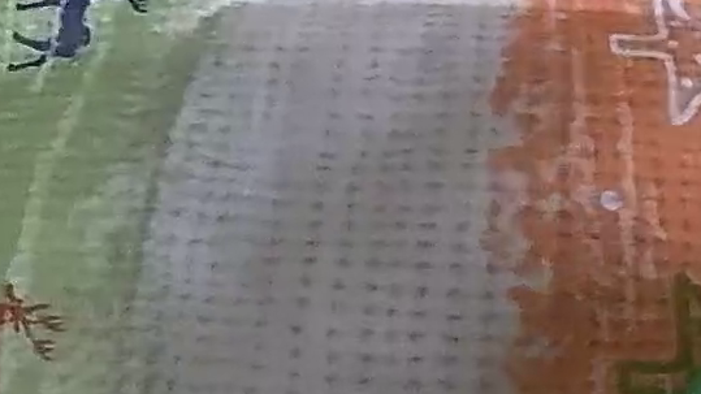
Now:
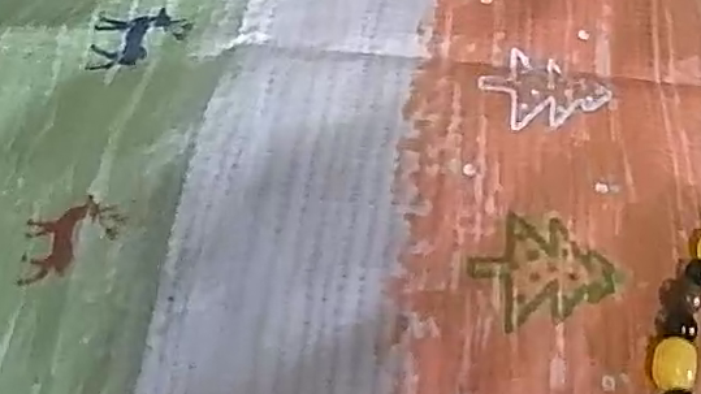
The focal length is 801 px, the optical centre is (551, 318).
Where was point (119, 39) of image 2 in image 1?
[51, 20]
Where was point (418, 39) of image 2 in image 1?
out of view
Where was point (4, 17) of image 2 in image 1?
out of view
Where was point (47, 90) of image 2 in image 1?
out of view
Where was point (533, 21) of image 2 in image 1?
out of view
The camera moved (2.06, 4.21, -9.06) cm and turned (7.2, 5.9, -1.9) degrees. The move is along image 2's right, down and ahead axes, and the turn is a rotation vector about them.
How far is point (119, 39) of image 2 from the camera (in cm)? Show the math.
Same point in image 1: (51, 20)
Lens distortion: too large to triangulate
Depth ≈ 23.7 cm
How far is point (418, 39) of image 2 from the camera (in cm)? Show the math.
Same point in image 1: out of view, so can't triangulate
Depth ≈ 25.6 cm
